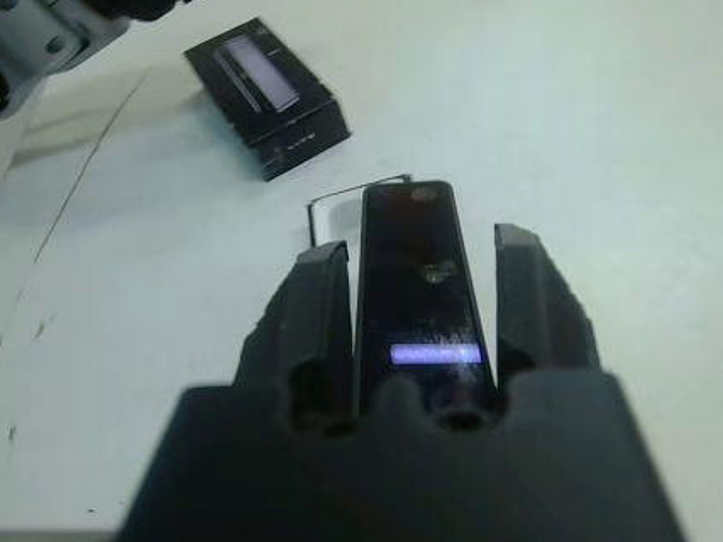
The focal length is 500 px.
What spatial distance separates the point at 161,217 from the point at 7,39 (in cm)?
10.4

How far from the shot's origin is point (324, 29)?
342 mm

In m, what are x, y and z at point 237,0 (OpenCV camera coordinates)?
(-0.093, -0.206, 0.392)

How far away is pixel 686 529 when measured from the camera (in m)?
0.14

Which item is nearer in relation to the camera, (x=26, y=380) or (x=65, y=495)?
(x=65, y=495)

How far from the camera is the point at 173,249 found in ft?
0.85

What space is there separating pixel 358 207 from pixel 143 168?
0.506 ft

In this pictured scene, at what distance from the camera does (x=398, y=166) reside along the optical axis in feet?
0.84

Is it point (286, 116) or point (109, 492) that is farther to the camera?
point (286, 116)

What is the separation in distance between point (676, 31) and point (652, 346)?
0.654ft

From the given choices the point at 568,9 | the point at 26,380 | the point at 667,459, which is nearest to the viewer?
the point at 667,459

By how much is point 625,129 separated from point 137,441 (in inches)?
10.07

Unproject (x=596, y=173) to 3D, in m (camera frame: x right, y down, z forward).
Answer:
(0.109, -0.045, 0.223)

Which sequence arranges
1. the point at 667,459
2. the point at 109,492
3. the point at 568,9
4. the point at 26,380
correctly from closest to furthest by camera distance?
the point at 667,459, the point at 109,492, the point at 26,380, the point at 568,9

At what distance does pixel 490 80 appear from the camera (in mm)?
276

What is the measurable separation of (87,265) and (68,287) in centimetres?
1.4

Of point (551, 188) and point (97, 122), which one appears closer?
point (551, 188)

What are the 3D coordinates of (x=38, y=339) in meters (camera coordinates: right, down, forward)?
(-0.149, 0.032, 0.249)

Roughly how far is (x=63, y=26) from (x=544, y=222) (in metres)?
0.24

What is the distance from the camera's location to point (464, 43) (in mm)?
301

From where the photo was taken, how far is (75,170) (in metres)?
0.32

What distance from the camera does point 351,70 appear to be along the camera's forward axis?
1.018ft

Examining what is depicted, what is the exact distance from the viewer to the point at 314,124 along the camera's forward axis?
26.3cm
